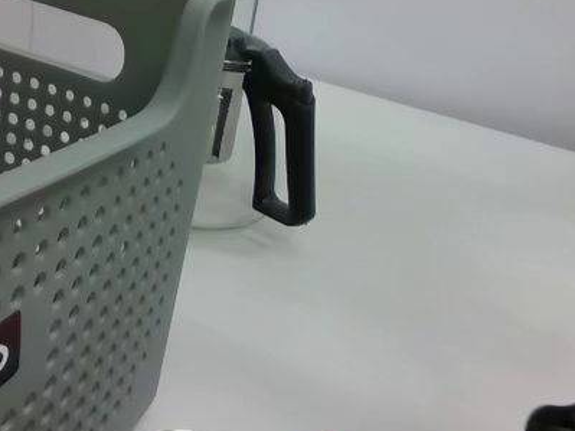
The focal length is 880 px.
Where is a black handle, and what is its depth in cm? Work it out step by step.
Pixel: (273, 139)
Opposite edges: (267, 44), (295, 225)
Apparent span = sqrt((295 - 267)**2 + (225 - 44)**2) = 183 px
Physical span ~ 11.5 cm
Distance from the camera = focal length * physical span / apparent span = 880 * 11.5 / 183 = 55.3 cm
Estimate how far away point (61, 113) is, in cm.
41.0
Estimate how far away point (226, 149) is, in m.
0.592
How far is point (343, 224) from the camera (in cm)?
62.6
